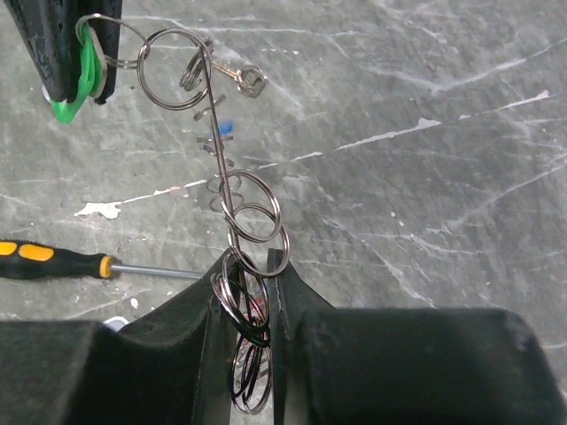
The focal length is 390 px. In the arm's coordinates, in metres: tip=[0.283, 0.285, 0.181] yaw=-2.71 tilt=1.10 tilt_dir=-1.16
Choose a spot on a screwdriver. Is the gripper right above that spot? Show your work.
Screwdriver: at (9, 258)
Going straight down, the gripper lands at: (256, 281)
Error right in the picture ≈ -0.184 m
Error up in the picture ≈ 0.013 m
Picture right, in the arm's axes = (cos(yaw), sin(yaw)) = (cos(-2.71), sin(-2.71)) = (-0.908, -0.418)
Picture up, in the arm's axes = (-sin(yaw), cos(yaw)) = (0.418, -0.908)
Move = error right * picture right + error up * picture up = -0.184 * (-0.908, -0.418) + 0.013 * (0.418, -0.908) = (0.173, 0.065) m
New position = tip + move = (0.283, 0.285) + (0.173, 0.065) = (0.456, 0.350) m
Distance to move = sqrt(0.173^2 + 0.065^2) = 0.185 m
Lined up (within 0.02 m)? 0.185 >= 0.02, so no
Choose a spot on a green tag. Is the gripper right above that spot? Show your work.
Green tag: at (64, 110)
Going straight down, the gripper lands at: (256, 281)
Error right in the picture ≈ -0.062 m
Error up in the picture ≈ 0.043 m
Picture right, in the arm's axes = (cos(yaw), sin(yaw)) = (cos(-2.71), sin(-2.71)) = (-0.908, -0.418)
Picture up, in the arm's axes = (-sin(yaw), cos(yaw)) = (0.418, -0.908)
Move = error right * picture right + error up * picture up = -0.062 * (-0.908, -0.418) + 0.043 * (0.418, -0.908) = (0.074, -0.013) m
New position = tip + move = (0.283, 0.285) + (0.074, -0.013) = (0.357, 0.272) m
Distance to move = sqrt(0.074^2 + (-0.013)^2) = 0.075 m
Lined up (within 0.02 m)? 0.075 >= 0.02, so no
